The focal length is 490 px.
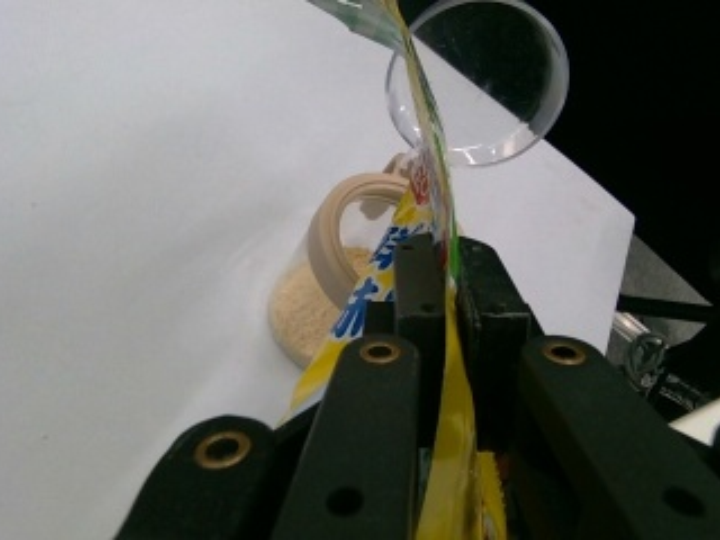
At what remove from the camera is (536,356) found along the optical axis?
2.82 inches

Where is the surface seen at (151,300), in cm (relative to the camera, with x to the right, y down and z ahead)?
(-10.9, 1.6, 26.3)

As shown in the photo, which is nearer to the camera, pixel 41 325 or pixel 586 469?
pixel 586 469

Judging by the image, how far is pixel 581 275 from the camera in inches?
16.10

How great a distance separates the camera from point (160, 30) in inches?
13.85

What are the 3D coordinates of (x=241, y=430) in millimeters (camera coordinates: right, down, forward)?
(-15, 21, 64)

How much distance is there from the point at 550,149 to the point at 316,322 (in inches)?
13.12

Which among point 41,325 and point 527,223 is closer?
point 41,325

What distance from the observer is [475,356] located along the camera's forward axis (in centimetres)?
8.2

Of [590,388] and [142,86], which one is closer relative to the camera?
[590,388]

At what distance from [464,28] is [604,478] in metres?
0.200

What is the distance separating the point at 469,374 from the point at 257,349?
203 mm

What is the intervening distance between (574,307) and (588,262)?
5.6cm

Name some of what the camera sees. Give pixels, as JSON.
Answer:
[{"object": "bag", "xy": [448, 376]}]

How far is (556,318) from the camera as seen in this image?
37.4cm

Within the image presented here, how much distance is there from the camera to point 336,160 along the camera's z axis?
0.359 meters

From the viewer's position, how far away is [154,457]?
0.758ft

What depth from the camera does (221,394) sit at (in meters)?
0.255
